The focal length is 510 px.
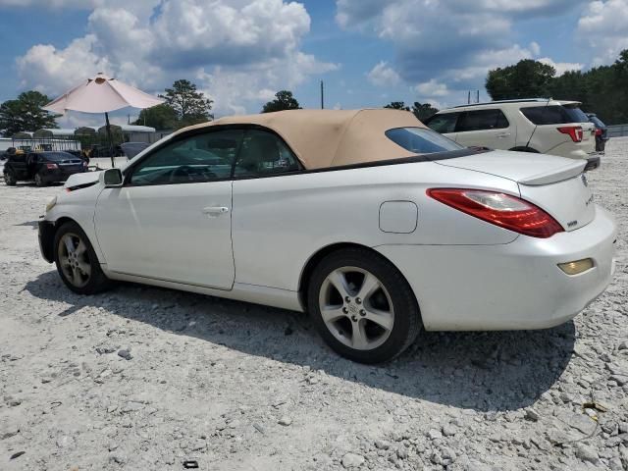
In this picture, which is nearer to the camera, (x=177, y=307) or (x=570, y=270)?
(x=570, y=270)

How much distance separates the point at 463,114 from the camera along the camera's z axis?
10.5 metres

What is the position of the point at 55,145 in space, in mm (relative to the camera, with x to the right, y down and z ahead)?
(-24988, -8677, 49406)

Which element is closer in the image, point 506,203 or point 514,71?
point 506,203

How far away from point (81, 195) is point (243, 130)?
6.33ft

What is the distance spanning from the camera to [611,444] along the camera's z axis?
231cm

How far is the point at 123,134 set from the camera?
62.8 meters

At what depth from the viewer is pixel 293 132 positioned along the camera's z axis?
3.44 m

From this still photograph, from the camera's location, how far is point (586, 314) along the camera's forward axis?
12.0ft

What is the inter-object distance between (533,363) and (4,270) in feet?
19.1

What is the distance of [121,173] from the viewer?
4324 millimetres

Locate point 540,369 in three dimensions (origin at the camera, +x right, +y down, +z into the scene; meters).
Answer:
(1.31, 0.78, 2.97)

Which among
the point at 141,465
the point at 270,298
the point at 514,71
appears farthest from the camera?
the point at 514,71

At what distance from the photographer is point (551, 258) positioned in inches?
98.3

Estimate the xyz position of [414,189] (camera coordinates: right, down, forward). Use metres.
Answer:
(0.54, -0.25, 2.76)

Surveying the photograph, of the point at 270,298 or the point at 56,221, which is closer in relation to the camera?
the point at 270,298

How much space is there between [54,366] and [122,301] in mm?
1199

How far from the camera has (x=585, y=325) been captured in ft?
11.4

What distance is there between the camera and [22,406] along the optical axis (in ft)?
9.61

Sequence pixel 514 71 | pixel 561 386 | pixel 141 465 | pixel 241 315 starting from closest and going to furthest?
pixel 141 465 < pixel 561 386 < pixel 241 315 < pixel 514 71

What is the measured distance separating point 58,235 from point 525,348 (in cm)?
416

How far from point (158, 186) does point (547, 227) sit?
2842 mm

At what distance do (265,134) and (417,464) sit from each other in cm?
228
